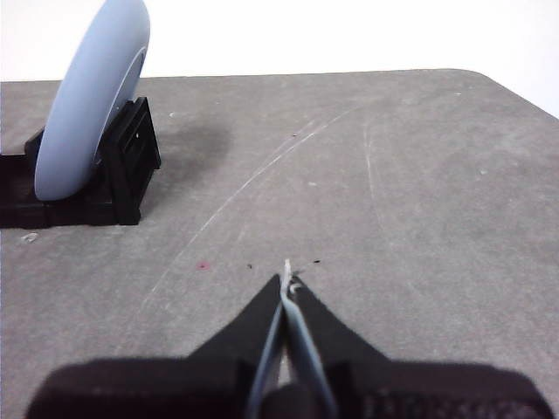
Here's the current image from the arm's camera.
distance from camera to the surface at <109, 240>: 334 millimeters
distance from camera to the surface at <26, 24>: 661 millimeters
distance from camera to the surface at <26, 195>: 378 millimeters
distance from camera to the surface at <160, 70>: 720 millimeters
